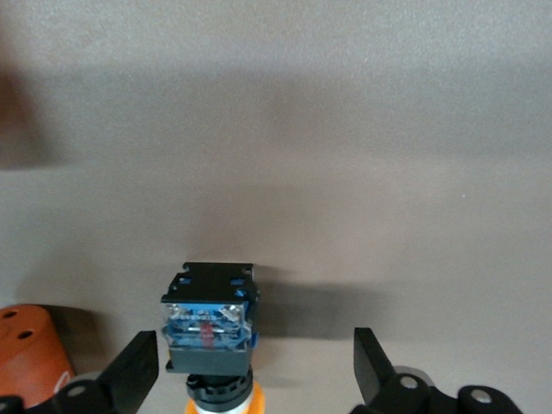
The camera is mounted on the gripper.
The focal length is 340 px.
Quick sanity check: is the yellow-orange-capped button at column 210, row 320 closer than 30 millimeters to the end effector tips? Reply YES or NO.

NO.

